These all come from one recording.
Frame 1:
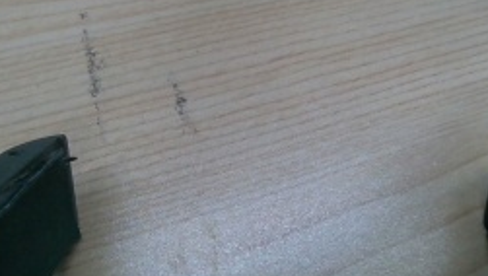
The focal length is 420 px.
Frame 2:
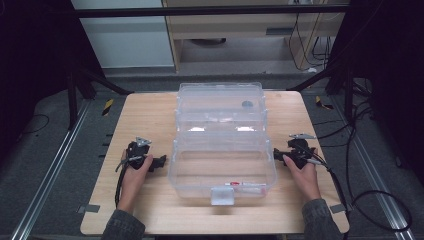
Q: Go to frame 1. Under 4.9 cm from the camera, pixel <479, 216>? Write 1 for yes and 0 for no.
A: 0
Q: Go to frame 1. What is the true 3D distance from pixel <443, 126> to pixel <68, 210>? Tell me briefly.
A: The actual distance between pixel <443, 126> and pixel <68, 210> is close to 9 cm.
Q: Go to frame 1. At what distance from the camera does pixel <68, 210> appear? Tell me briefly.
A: From the lens, pixel <68, 210> is about 8 cm away.
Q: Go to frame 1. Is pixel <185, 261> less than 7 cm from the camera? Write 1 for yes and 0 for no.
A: 0
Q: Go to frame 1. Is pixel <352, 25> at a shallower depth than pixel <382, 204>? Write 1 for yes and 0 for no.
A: 0
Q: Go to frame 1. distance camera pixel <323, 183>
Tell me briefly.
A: The range from the camera to pixel <323, 183> is 10 cm.
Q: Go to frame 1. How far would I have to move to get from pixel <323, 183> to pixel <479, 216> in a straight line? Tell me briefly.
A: The segment joining pixel <323, 183> and pixel <479, 216> has a length of 4 cm.
